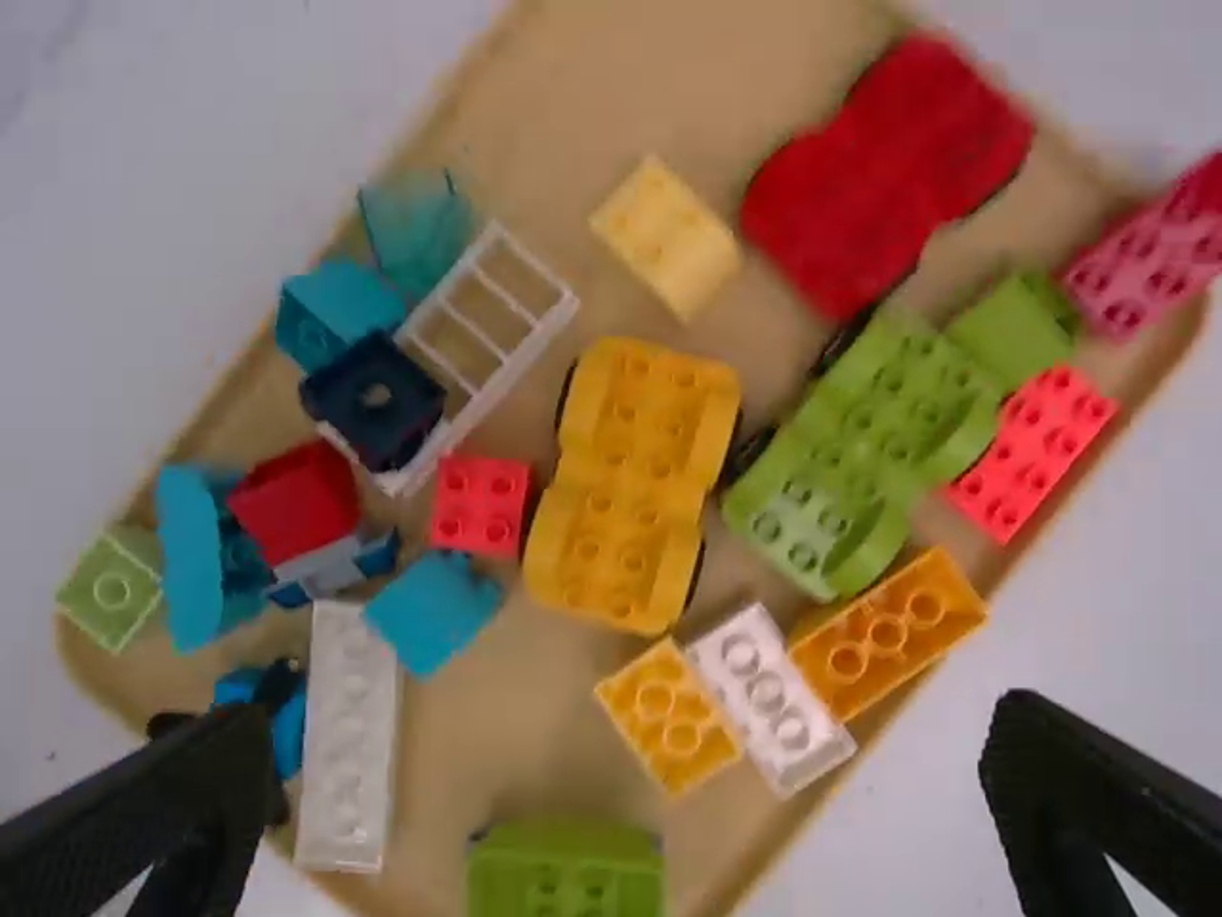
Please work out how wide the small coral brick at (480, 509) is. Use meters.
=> Something like 0.033 meters.
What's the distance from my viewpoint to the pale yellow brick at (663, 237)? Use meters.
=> 0.259 meters.
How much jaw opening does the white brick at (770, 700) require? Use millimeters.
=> About 30 millimeters across.
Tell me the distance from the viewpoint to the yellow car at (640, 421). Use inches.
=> The camera is 10.1 inches from the yellow car at (640, 421).
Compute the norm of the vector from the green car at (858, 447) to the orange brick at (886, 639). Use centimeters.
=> Estimated: 6.7 centimeters.
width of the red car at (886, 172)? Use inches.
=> About 2.0 inches across.
